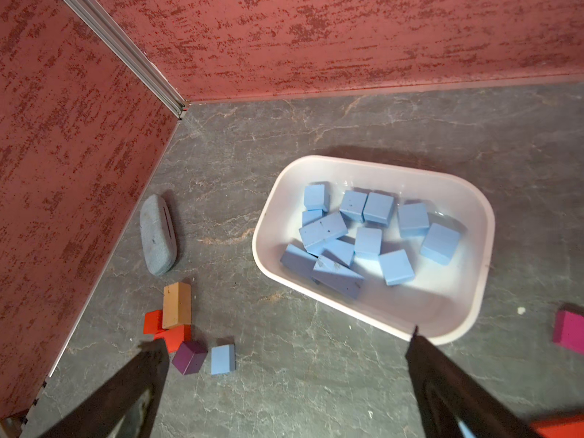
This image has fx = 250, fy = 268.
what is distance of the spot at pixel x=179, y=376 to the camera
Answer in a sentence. Relative to the camera, the spot at pixel x=179, y=376 sits at a depth of 0.358 m.
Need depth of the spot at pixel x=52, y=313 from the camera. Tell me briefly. The depth of the spot at pixel x=52, y=313 is 0.499 m.
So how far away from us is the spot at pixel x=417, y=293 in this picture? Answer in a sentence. From the viewpoint of this photo, the spot at pixel x=417, y=293 is 0.289 m away.
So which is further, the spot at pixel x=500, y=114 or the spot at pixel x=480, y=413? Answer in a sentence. Comparing the spot at pixel x=500, y=114 with the spot at pixel x=480, y=413, the object at greater depth is the spot at pixel x=500, y=114.
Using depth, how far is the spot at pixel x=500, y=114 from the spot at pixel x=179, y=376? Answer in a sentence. The spot at pixel x=500, y=114 and the spot at pixel x=179, y=376 sit about 0.560 m from each other.
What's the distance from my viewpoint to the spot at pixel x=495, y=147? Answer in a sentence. The spot at pixel x=495, y=147 is at a depth of 0.320 m.
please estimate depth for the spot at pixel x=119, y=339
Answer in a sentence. Along the camera's viewing axis, the spot at pixel x=119, y=339 is 0.421 m out.
